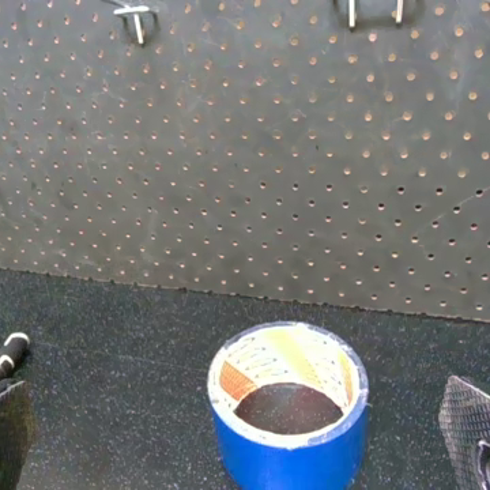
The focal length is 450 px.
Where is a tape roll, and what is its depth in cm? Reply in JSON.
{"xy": [286, 353], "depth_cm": 29.3}
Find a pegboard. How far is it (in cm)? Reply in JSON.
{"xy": [417, 168], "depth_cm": 31.5}
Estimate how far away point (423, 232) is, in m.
0.33
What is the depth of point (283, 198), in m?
0.36
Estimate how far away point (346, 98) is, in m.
0.31
